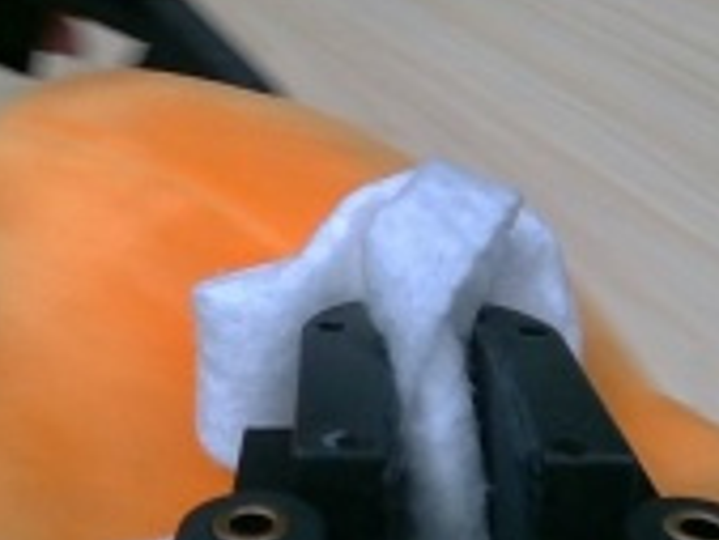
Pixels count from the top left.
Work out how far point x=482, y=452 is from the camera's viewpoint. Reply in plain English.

The camera is 89 millimeters from point x=482, y=452.

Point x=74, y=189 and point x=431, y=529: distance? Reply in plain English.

Just about 67 millimeters.

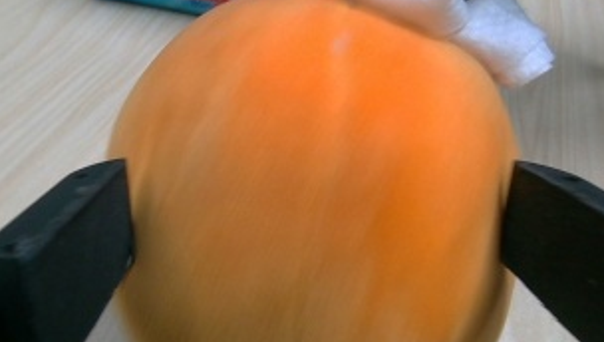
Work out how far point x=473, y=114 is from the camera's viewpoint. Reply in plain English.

The camera is 93 millimeters from point x=473, y=114.

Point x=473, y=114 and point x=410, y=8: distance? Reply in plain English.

Just about 31 millimeters.

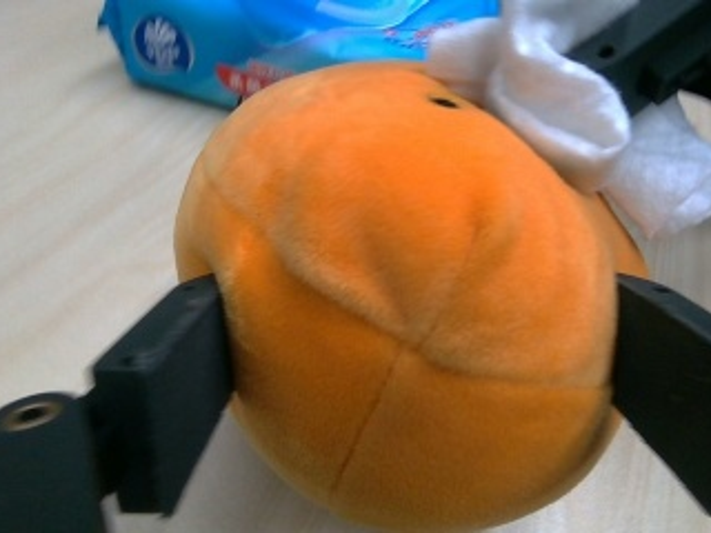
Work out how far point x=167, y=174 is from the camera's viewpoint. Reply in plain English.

The camera is 232 millimeters from point x=167, y=174.

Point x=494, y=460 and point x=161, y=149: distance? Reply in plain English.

Just about 225 millimeters.

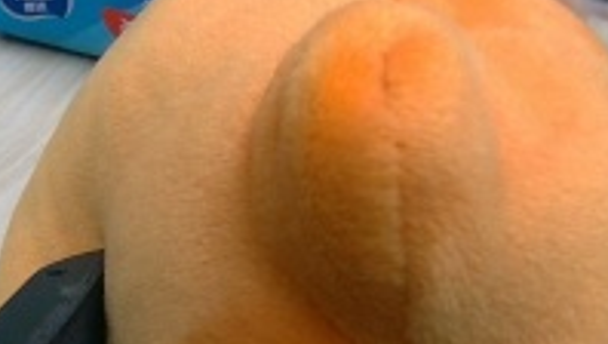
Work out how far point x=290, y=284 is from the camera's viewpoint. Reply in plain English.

The camera is 64 millimeters from point x=290, y=284.

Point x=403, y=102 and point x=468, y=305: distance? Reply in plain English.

Just about 19 millimeters.

